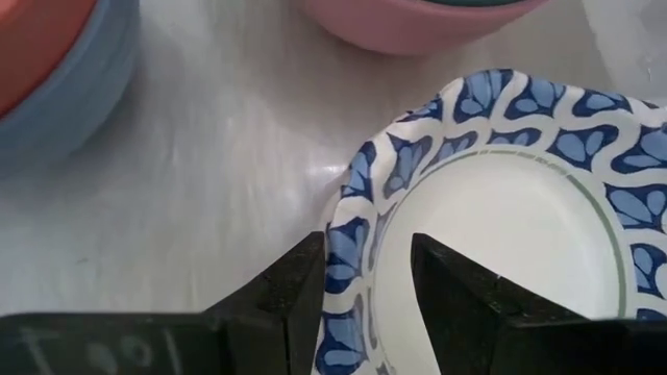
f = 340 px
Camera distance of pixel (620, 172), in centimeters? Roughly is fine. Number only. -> 14
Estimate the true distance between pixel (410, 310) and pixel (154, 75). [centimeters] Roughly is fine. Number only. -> 15
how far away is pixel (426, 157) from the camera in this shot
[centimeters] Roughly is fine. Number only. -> 13
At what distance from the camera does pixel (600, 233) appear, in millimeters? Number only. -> 149
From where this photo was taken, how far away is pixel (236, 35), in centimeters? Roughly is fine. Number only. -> 16
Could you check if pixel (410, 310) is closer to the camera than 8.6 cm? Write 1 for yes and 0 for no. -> 0
